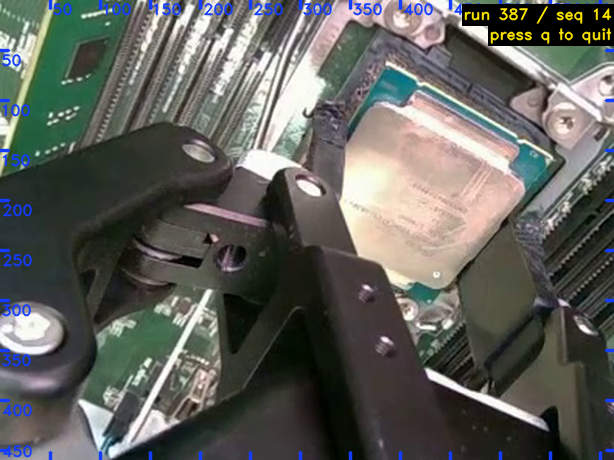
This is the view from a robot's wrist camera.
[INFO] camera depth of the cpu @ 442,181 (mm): 142
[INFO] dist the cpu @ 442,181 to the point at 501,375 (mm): 46
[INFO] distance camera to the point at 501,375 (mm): 123
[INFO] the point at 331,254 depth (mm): 89
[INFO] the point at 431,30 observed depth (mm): 141
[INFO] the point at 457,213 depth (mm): 147
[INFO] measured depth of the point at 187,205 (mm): 101
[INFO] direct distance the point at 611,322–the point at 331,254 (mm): 125
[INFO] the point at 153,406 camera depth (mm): 227
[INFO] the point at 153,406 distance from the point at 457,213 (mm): 139
